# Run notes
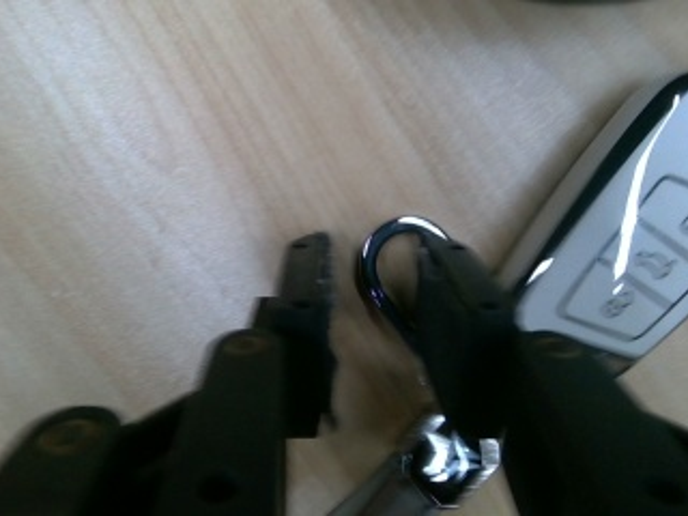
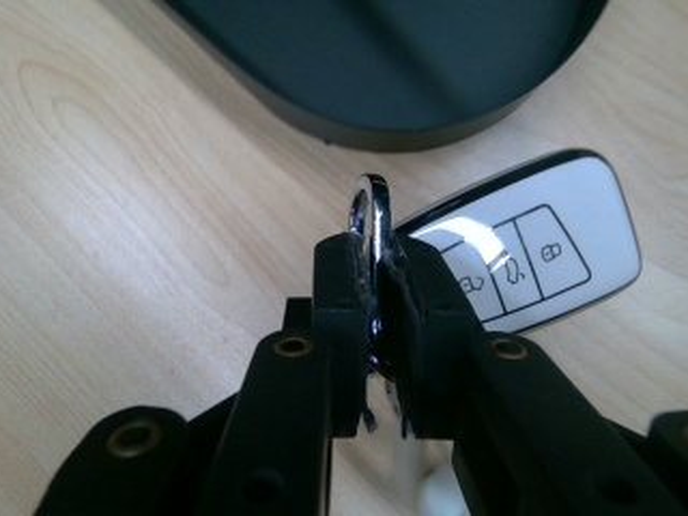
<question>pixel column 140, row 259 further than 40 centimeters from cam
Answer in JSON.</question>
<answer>{"value": false}</answer>
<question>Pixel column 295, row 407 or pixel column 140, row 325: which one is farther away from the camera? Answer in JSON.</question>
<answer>{"value": "pixel column 140, row 325"}</answer>
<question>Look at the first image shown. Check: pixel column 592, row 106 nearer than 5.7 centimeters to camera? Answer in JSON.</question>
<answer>{"value": false}</answer>
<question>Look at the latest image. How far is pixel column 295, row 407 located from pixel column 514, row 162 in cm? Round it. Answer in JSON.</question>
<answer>{"value_cm": 15}</answer>
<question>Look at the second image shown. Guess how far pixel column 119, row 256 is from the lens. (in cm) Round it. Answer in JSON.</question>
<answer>{"value_cm": 19}</answer>
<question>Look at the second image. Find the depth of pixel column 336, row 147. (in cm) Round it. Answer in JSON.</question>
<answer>{"value_cm": 19}</answer>
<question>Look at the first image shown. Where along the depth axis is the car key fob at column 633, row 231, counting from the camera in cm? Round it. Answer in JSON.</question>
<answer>{"value_cm": 10}</answer>
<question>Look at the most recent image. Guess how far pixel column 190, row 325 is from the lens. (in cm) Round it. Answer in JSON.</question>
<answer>{"value_cm": 18}</answer>
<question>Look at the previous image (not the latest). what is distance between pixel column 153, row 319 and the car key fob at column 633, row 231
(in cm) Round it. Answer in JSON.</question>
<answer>{"value_cm": 11}</answer>
